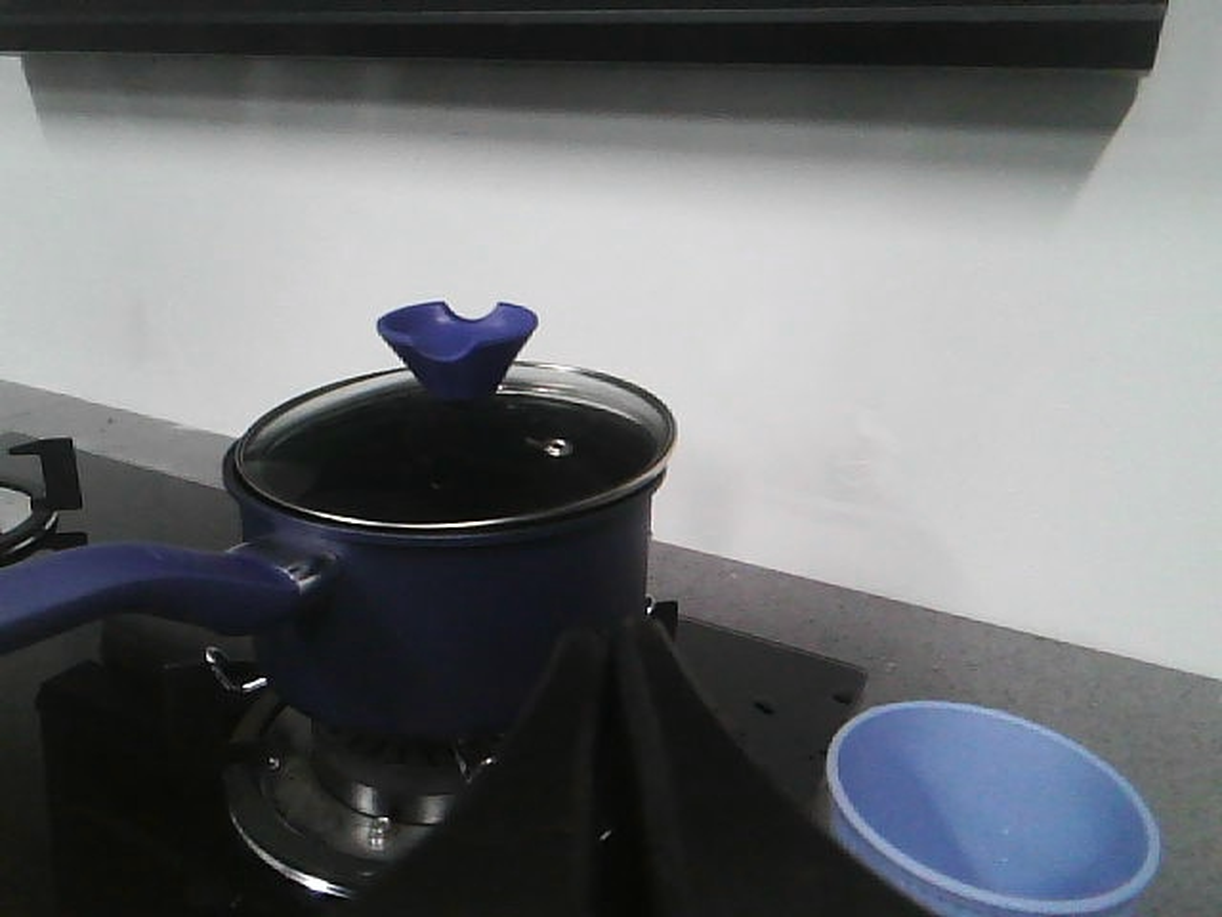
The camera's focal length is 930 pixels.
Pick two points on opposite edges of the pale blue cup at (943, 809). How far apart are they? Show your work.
Physical span ~ 9.0 cm
Edge pixels: (831, 809), (1148, 809)
Span in the image = 1148 - 831 = 317 px
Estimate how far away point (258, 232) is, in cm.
73.2
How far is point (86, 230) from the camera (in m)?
0.818
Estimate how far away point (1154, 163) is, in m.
0.466
